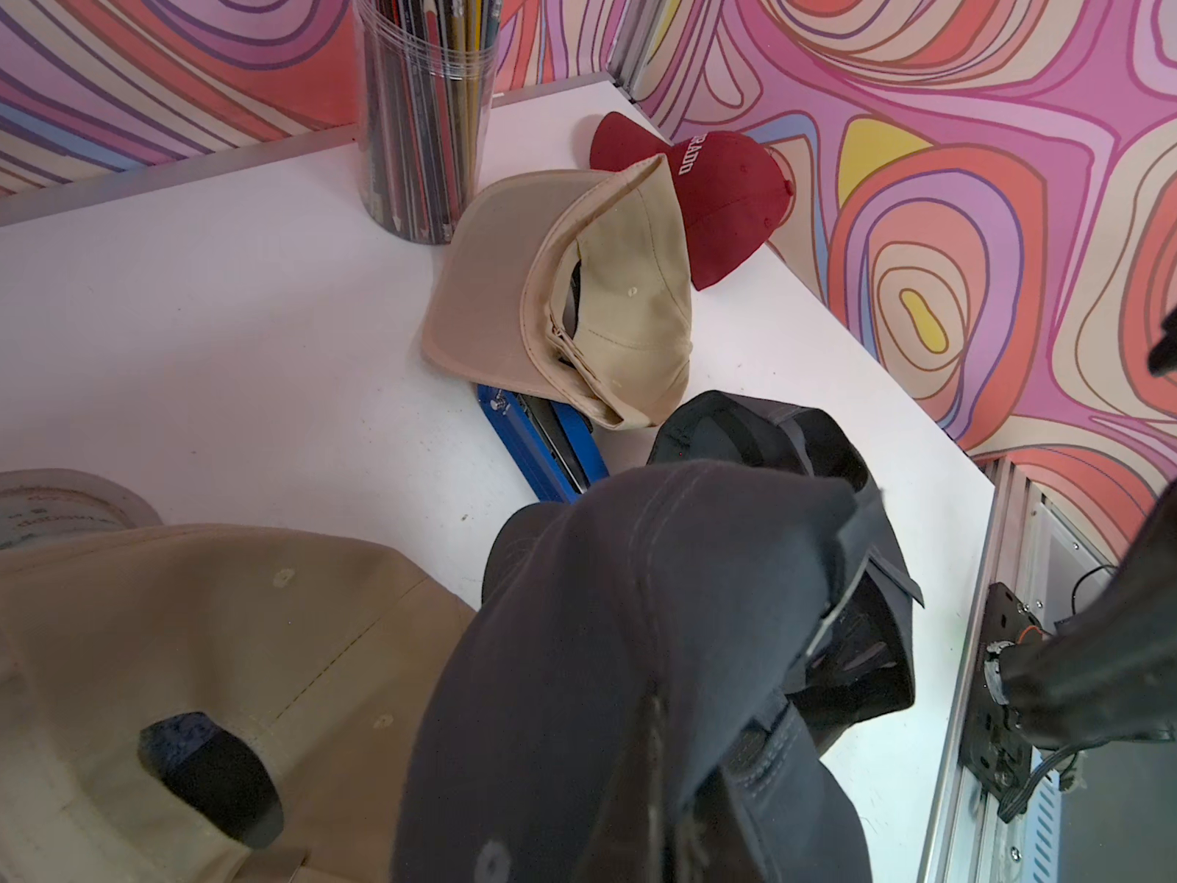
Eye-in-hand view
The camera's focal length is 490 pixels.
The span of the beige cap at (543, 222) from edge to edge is 22.1 centimeters.
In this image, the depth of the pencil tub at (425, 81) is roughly 30.8 centimeters.
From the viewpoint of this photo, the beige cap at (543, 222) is 38.5 centimeters away.
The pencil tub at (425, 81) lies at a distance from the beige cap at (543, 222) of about 10.8 centimeters.
